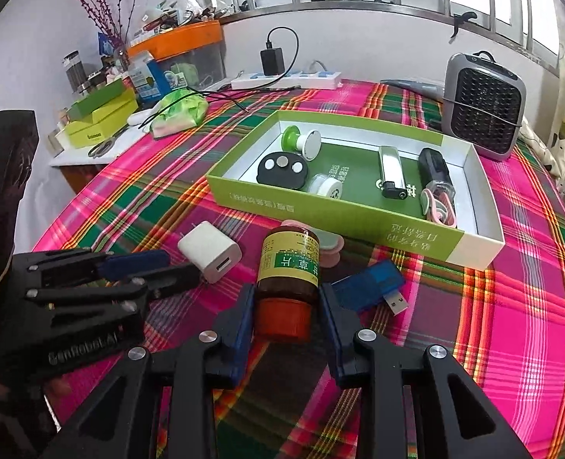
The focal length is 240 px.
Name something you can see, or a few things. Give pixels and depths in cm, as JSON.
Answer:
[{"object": "bottle", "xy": [288, 265], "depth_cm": 10.9}]

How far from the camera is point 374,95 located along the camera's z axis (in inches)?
15.15

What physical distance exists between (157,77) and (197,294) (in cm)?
66.3

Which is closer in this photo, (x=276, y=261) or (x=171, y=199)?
(x=276, y=261)

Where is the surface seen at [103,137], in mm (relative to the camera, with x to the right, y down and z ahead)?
(-457, -234, 451)

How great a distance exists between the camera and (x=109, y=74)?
55.1cm

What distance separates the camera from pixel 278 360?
123mm

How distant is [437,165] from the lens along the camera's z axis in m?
0.18

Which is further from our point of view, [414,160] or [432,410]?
[414,160]

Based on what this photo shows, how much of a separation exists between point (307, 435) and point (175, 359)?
8.4cm

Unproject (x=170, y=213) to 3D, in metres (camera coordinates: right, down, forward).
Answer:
(-0.113, -0.016, 0.222)

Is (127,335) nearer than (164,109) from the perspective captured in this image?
Yes

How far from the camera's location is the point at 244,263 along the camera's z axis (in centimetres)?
17.2

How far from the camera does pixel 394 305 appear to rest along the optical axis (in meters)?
0.13

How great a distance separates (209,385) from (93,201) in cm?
34.7

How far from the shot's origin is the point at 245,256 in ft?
0.58

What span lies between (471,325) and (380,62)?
0.65 meters

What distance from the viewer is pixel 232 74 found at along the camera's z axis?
65.9 cm
